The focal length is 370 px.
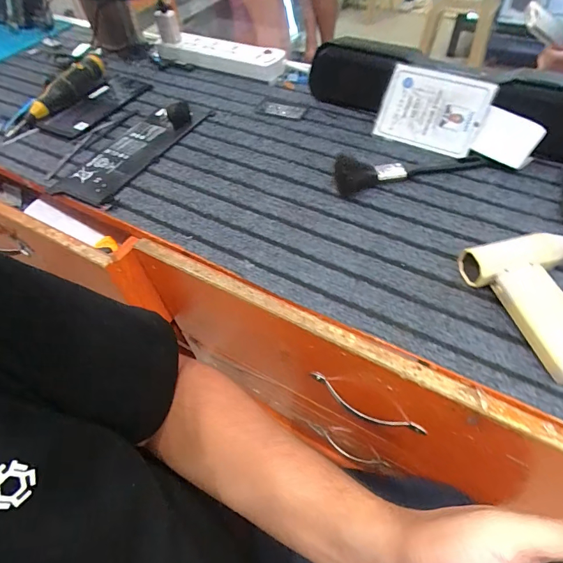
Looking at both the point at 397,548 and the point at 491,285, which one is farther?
the point at 491,285

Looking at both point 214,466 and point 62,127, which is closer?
point 214,466

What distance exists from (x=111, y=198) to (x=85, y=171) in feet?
0.243

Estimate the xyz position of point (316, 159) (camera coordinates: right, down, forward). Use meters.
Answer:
(0.049, -0.171, 0.524)

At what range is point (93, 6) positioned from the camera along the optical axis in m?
0.688

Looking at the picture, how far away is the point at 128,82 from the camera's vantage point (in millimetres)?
696

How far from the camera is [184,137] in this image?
1.883 ft

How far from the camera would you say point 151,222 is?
0.467 meters

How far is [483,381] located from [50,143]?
0.669 metres

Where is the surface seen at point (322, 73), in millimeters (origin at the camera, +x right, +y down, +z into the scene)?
(63, -325, 583)

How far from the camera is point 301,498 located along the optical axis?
24.4 centimetres

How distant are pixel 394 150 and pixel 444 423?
1.172 ft

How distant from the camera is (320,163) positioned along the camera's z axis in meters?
0.513

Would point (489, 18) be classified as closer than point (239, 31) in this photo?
No

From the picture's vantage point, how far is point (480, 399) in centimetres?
31.7

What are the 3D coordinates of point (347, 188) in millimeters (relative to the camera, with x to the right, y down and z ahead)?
(84, -118, 476)

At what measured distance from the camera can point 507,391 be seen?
318 mm

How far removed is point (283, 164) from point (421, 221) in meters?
0.203

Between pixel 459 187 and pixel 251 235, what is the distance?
27.0 centimetres

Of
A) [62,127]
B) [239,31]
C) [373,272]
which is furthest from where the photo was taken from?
[239,31]

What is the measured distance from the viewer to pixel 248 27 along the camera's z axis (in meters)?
0.812

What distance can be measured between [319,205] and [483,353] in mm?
244

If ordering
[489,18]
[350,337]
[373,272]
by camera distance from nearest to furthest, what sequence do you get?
[350,337], [373,272], [489,18]
